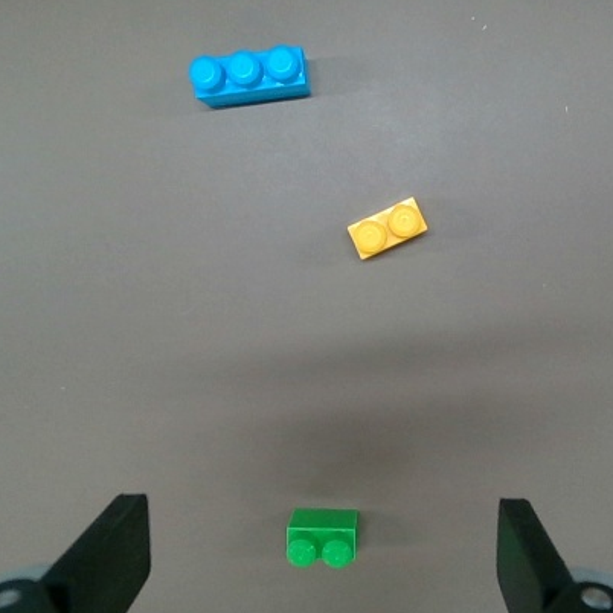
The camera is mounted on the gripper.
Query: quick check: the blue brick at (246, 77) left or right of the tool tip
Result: Left, judging by the image.
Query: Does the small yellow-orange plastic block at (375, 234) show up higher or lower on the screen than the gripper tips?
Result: In the picture, the small yellow-orange plastic block at (375, 234) appears higher than the gripper tips.
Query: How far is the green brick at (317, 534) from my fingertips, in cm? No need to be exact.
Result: The green brick at (317, 534) is 40 cm away.
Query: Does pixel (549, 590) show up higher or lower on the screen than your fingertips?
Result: In the photo, pixel (549, 590) appears lower than the fingertips.
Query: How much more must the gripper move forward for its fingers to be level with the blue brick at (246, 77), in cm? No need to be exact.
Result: 34 cm more.
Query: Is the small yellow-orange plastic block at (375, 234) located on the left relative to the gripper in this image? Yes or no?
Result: No
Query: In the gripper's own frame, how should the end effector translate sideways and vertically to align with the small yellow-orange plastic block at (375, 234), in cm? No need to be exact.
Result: Go 2 cm to the right and 8 cm up.
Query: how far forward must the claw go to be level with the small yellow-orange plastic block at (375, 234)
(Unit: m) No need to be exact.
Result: About 0.34 m, forward only.
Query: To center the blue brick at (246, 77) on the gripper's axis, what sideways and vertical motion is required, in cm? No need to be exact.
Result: The in-plane displacement from the gripper axis to the blue brick at (246, 77) amounts to 9 cm to the left and 20 cm up.
